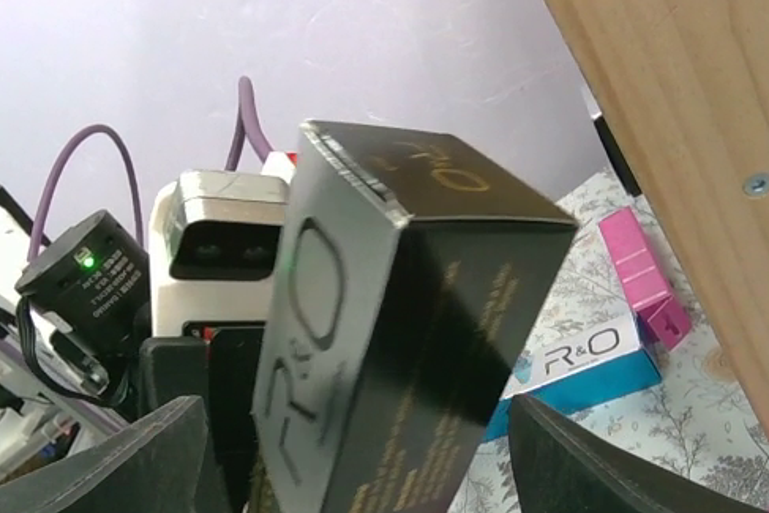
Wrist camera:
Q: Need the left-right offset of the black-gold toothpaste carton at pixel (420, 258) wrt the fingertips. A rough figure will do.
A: Right 11 mm.
